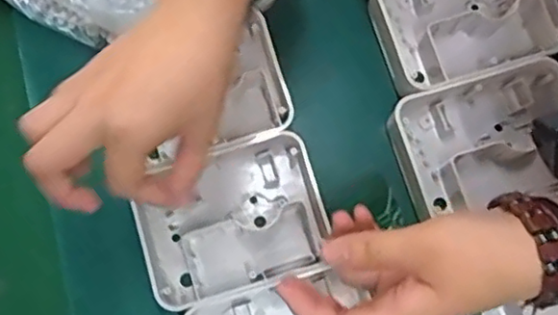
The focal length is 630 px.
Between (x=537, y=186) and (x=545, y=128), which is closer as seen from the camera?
(x=545, y=128)

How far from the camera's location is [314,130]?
505mm

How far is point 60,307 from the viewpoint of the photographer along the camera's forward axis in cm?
48.9

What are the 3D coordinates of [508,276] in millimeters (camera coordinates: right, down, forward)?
(105, 55, 294)

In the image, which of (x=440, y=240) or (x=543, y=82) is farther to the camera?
(x=543, y=82)

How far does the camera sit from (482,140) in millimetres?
484

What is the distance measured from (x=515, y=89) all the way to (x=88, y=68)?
12.67 inches

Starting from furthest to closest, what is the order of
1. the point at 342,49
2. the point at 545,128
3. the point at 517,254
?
the point at 342,49
the point at 545,128
the point at 517,254

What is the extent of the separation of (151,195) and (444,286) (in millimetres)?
153

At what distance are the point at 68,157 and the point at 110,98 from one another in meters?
0.036

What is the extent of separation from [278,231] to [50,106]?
20.5 centimetres

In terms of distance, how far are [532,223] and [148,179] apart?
0.612ft

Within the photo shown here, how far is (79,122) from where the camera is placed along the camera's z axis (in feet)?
0.985

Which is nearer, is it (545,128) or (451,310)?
(451,310)

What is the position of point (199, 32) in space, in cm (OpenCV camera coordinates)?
(-3.8, -6.0, 30.0)

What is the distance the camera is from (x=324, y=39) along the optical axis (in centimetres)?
51.4

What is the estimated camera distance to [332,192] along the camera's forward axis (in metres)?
0.491

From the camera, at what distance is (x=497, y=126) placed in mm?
484

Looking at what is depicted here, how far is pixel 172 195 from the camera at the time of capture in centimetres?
33.6

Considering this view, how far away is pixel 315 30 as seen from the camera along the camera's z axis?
0.513 m

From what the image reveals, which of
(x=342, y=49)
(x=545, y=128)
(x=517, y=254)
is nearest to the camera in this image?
(x=517, y=254)

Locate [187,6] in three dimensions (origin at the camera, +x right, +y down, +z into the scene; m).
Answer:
(-0.044, -0.072, 0.299)

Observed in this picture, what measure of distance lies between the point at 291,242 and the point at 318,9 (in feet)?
0.629
